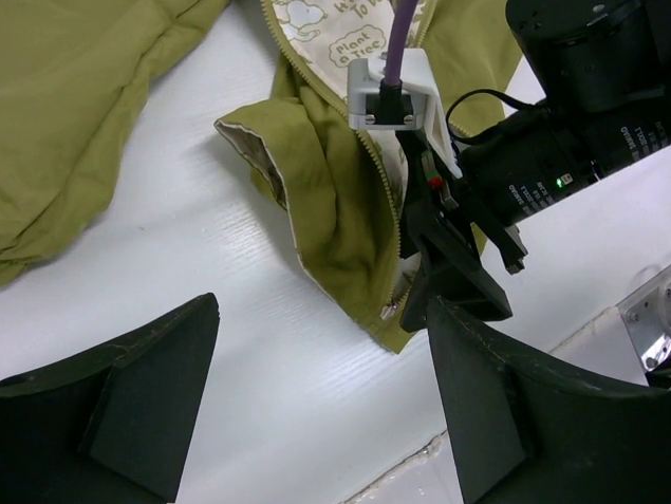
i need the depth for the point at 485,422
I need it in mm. 92
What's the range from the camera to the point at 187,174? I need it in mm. 331
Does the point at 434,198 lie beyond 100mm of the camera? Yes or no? yes
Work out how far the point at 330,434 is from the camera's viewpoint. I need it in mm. 355
